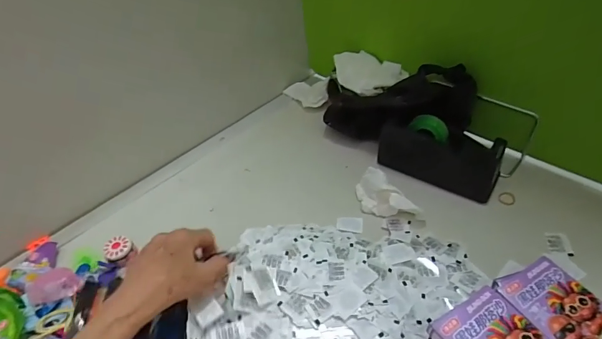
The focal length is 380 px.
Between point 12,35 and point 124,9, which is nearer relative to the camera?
point 12,35

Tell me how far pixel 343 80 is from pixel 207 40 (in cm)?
23.0

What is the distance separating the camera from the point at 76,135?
0.518 m

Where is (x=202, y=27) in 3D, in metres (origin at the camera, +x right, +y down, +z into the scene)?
(-0.156, -0.227, 0.605)

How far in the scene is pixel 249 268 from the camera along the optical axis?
38.8 cm

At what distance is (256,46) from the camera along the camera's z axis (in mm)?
640

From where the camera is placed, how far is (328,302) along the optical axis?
0.365 meters

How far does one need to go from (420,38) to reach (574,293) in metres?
0.498

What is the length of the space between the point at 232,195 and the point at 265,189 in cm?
4.6

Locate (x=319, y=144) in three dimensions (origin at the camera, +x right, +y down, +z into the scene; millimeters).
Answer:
(28, -39, 587)

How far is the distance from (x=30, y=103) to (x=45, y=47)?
0.252 feet

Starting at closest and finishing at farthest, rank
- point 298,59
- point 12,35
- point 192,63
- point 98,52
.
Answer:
point 12,35 < point 98,52 < point 192,63 < point 298,59

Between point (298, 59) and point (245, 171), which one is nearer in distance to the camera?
point (245, 171)

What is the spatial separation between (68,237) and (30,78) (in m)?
0.208

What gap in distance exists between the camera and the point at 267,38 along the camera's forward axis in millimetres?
644

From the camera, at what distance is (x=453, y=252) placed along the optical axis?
42.9 cm

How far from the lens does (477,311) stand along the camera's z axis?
0.314m

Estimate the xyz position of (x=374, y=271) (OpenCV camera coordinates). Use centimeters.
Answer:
(7.7, 10.7, 39.7)

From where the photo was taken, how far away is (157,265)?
33.1 cm

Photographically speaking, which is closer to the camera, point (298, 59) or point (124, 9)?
point (124, 9)

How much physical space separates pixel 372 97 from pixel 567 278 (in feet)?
0.983

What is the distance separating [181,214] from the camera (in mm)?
505

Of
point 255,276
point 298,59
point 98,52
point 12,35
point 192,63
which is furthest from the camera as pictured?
point 298,59
